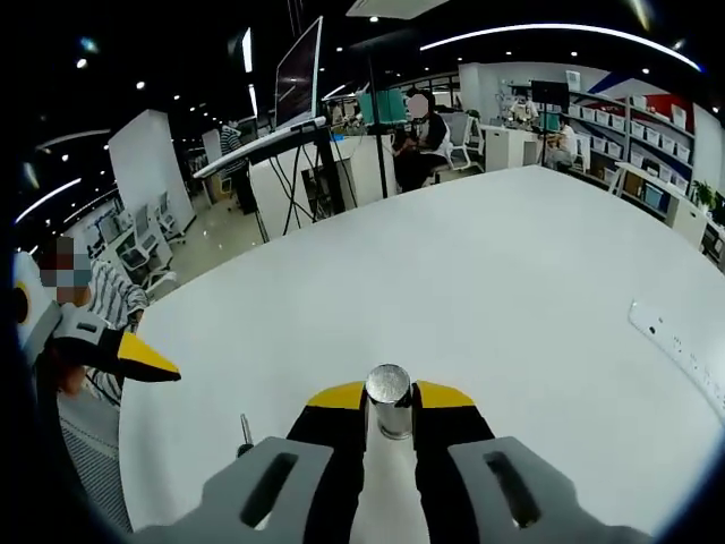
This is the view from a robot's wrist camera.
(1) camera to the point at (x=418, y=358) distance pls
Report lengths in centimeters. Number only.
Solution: 17.4
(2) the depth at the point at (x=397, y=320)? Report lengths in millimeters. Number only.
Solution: 209
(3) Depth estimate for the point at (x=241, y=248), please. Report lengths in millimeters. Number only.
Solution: 2108
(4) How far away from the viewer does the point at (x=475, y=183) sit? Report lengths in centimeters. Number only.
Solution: 49.4
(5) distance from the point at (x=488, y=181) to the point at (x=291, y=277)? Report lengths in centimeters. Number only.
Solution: 48.2
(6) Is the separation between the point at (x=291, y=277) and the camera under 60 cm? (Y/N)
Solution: Y
